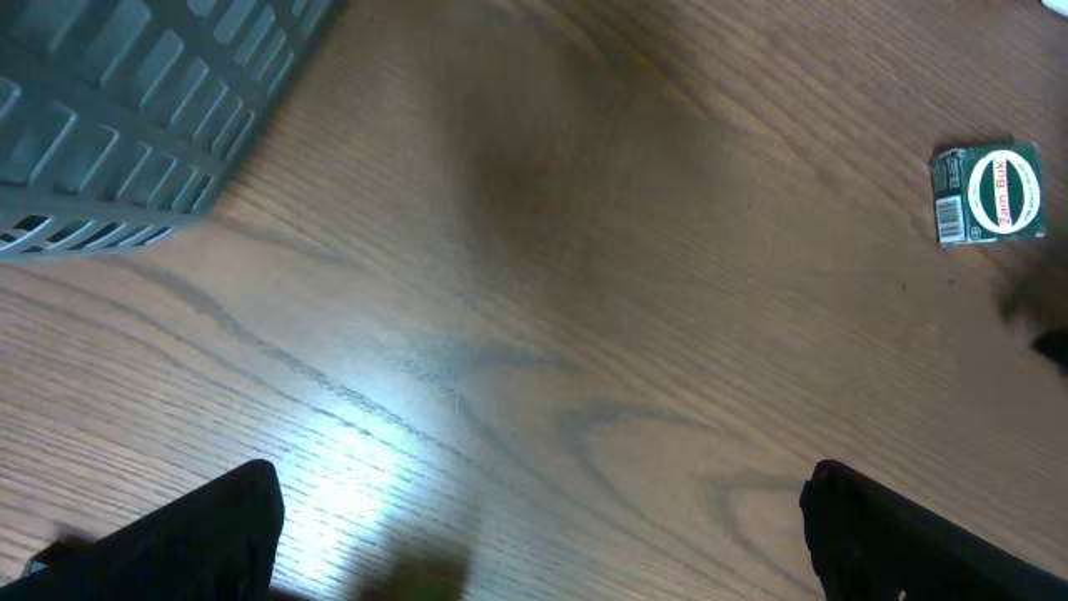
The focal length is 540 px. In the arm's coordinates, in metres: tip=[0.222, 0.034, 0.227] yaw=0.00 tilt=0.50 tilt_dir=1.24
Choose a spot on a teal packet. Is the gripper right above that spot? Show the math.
Teal packet: at (985, 177)
Where the gripper would land: (467, 360)
Gap right in the image ~ 0.337 m
Gap up in the image ~ 0.123 m
Image right, in the arm's axes = (cos(yaw), sin(yaw)) = (cos(0.00), sin(0.00)) = (1.000, 0.000)
Image up, in the arm's axes = (-sin(yaw), cos(yaw)) = (0.000, 1.000)
Move = gap right * image right + gap up * image up = 0.337 * (1.000, 0.000) + 0.123 * (0.000, 1.000) = (0.337, 0.123) m
Goal = tip + move = (0.222, 0.034) + (0.337, 0.123) = (0.559, 0.157) m
Length of the move = sqrt(0.337**2 + 0.123**2) = 0.359 m
Lined up (within 0.02 m)? 0.359 >= 0.02, so no
